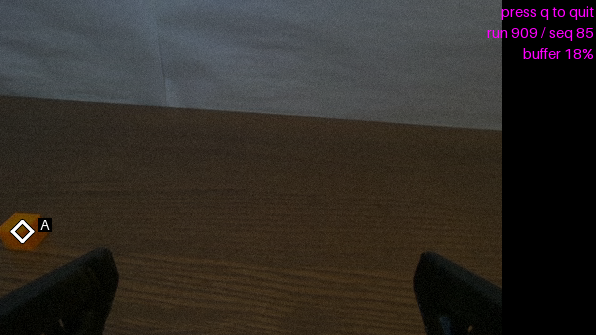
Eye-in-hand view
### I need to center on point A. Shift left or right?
left

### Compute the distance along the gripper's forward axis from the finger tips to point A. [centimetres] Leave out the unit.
16.0

